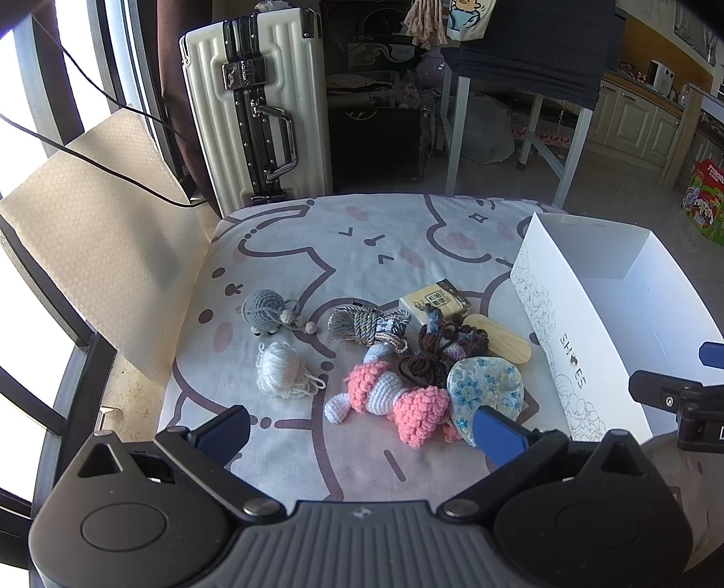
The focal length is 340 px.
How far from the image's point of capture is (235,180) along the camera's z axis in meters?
0.561

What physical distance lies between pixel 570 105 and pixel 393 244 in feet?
4.893

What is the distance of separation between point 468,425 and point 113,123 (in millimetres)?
577

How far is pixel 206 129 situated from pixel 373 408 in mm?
532

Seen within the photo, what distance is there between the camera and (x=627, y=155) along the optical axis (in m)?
1.275

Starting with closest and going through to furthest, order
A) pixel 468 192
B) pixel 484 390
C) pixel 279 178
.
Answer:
pixel 484 390, pixel 279 178, pixel 468 192

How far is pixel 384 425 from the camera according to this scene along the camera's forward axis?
0.335 metres

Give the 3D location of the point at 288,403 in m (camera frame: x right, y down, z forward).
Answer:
(-0.078, 0.078, 0.352)

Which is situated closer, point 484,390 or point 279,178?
point 484,390

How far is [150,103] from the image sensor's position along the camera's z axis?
17.31 inches

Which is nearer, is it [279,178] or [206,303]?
[206,303]

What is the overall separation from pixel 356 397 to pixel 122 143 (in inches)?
17.97

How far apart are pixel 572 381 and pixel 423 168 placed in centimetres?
81.6

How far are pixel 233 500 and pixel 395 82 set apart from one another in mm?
1115

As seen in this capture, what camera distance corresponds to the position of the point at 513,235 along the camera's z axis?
53.2cm

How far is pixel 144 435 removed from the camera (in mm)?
381

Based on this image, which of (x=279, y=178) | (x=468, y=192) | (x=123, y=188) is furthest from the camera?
(x=468, y=192)

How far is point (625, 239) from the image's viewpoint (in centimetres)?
40.2

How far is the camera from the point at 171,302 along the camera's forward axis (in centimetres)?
43.5

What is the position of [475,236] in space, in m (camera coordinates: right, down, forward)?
(0.189, -0.155, 0.523)

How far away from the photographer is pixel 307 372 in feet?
1.152

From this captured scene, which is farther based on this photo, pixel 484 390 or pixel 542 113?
pixel 542 113

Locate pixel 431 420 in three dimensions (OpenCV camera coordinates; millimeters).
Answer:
(61, 78, 283)
